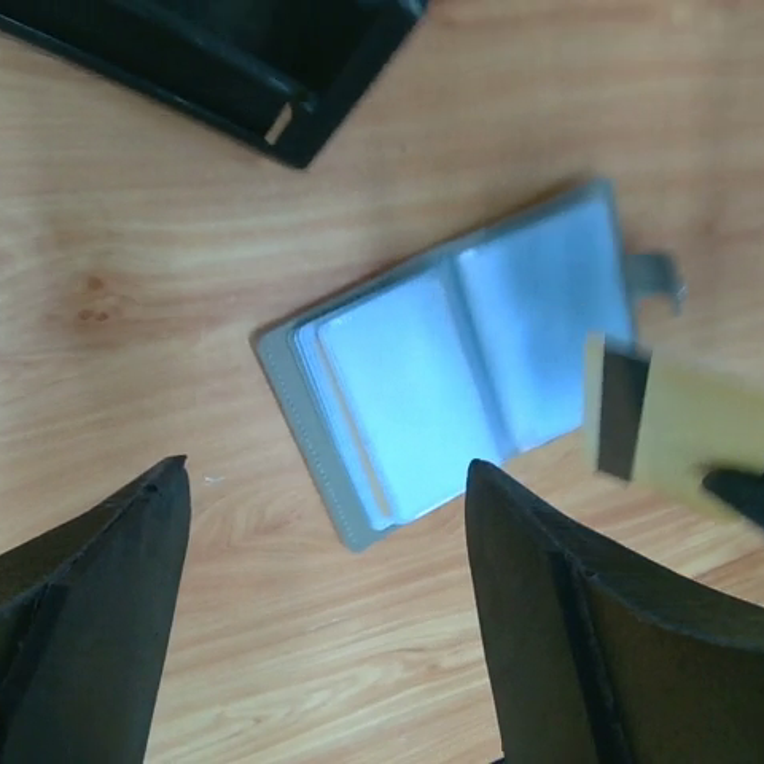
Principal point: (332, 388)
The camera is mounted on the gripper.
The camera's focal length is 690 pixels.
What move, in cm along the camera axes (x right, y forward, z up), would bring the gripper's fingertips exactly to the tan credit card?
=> 10.3, 5.0, 0.9
